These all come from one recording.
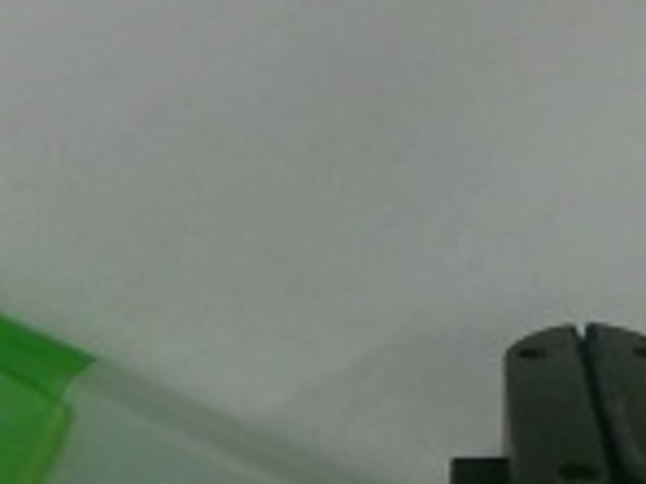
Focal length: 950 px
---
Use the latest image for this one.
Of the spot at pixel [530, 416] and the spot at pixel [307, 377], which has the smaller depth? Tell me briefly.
Closer: the spot at pixel [530, 416]
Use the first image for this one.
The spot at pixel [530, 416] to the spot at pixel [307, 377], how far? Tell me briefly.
Somewhere around 47mm.
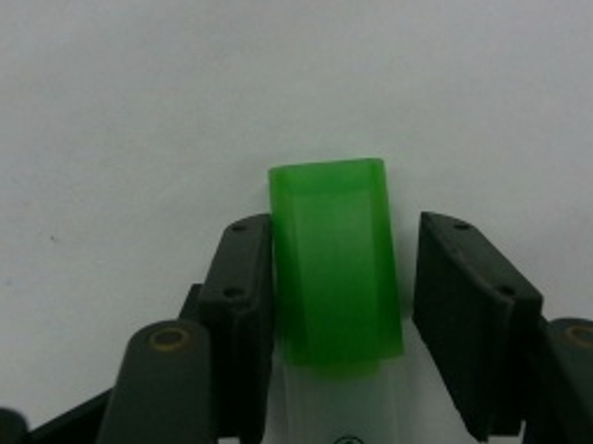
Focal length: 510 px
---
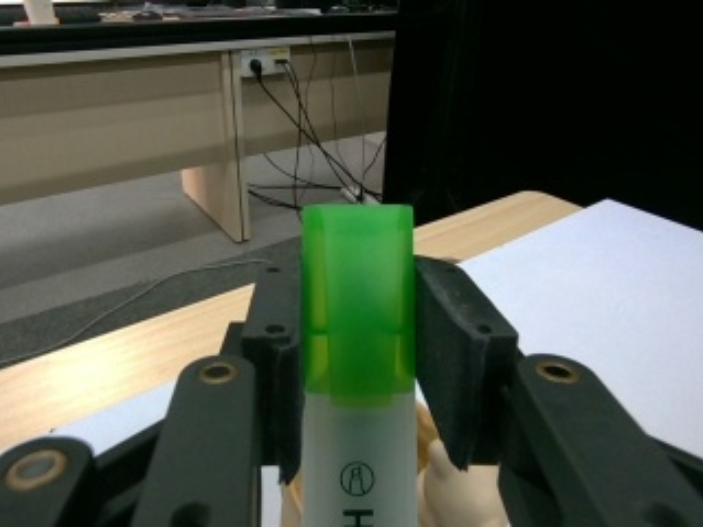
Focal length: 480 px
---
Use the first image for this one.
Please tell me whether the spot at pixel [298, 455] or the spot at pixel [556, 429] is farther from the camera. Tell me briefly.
The spot at pixel [298, 455] is farther.
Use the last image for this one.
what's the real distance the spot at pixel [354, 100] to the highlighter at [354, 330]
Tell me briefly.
Straight line: 1887mm.
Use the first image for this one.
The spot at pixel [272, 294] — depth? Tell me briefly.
The spot at pixel [272, 294] sits about 131mm away.
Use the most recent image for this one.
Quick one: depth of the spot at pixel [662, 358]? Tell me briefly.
Approximately 362mm.
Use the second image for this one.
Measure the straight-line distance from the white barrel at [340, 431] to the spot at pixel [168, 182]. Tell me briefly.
The distance is about 66mm.
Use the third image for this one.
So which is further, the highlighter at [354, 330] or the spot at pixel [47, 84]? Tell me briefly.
Looks like the spot at pixel [47, 84].
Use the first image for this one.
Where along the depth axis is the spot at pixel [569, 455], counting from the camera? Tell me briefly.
Maybe 77mm.
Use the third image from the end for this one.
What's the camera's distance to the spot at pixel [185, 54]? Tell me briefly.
About 143mm.
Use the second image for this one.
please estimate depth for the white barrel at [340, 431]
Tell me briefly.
The depth is 103mm.
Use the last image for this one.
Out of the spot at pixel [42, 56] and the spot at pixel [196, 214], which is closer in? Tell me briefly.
Looks like the spot at pixel [42, 56].
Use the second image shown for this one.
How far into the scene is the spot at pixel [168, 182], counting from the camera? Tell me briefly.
116mm from the camera.
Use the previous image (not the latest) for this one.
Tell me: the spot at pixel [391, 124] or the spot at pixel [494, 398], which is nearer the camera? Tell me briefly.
The spot at pixel [494, 398], it seems.
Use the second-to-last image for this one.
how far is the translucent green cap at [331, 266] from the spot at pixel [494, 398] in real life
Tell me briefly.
It's about 33mm.
